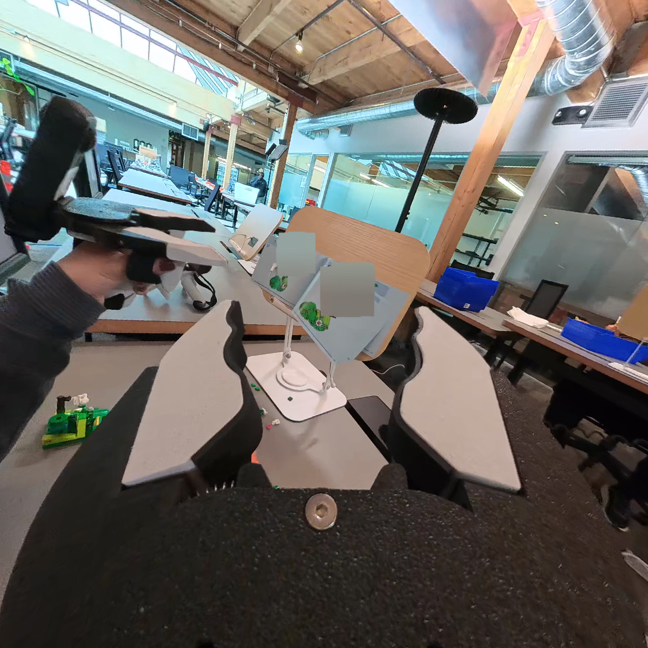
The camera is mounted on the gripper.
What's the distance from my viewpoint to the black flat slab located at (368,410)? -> 2 feet.
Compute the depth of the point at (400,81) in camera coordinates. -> 15 feet.
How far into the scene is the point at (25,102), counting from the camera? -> 15 feet.
